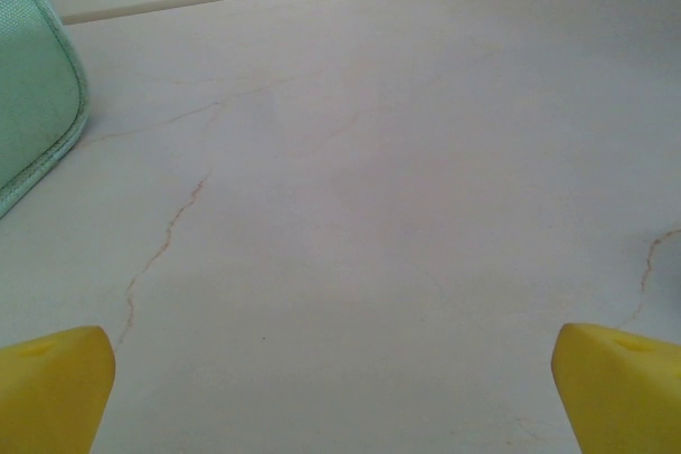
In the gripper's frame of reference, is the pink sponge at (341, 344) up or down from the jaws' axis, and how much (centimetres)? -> Not visible.
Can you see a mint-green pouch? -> Yep.
